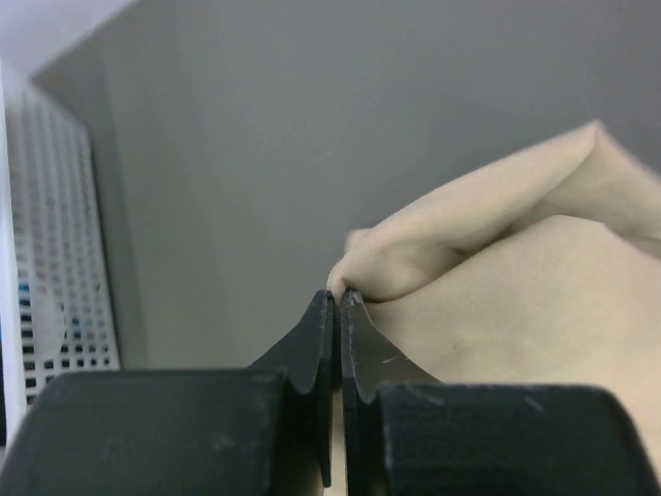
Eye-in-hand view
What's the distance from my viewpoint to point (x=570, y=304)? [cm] 15.4
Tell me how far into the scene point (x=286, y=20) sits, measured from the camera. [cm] 33.3
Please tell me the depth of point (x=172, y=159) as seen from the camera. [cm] 35.7
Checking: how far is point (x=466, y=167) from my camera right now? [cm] 25.9
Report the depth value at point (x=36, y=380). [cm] 25.2
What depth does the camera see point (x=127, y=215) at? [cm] 36.8
